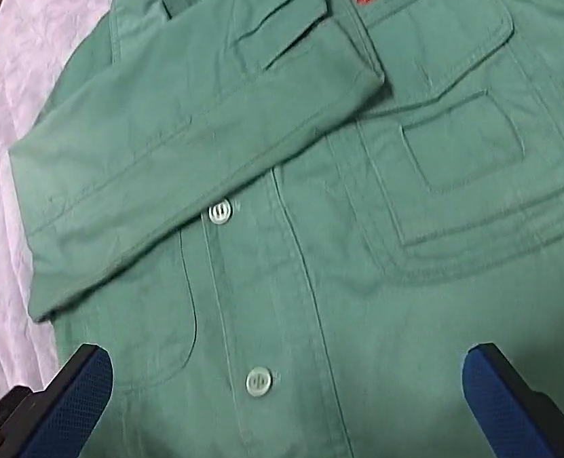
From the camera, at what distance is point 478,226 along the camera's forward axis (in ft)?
0.597

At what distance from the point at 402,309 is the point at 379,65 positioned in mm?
130

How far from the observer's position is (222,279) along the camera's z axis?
248 millimetres

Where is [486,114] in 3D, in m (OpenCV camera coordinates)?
(0.103, -0.058, 0.188)

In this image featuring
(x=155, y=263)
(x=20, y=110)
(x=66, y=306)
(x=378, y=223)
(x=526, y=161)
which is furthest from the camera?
(x=20, y=110)

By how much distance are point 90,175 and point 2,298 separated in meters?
0.241

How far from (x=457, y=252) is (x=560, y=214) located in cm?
5.4

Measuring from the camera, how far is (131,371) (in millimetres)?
279

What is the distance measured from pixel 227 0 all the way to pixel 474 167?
8.07 inches

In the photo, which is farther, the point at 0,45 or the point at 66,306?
the point at 0,45

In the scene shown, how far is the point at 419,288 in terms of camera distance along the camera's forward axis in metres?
0.190

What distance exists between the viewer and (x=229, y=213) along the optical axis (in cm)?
25.5

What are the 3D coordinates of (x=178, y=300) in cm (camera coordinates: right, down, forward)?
(-6.7, 4.6, 26.3)

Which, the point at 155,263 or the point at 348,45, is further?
the point at 155,263

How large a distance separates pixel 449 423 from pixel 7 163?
52.1 centimetres

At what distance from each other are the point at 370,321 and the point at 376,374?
27 mm

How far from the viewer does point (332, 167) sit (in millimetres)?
228

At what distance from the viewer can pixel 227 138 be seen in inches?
10.14

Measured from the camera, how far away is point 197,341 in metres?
0.250

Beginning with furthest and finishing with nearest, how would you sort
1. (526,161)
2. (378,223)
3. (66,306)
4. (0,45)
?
(0,45)
(66,306)
(378,223)
(526,161)

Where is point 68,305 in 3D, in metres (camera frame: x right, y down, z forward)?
(-0.186, 0.067, 0.328)

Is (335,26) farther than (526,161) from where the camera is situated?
Yes

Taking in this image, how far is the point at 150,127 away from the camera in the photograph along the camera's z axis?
0.978 ft
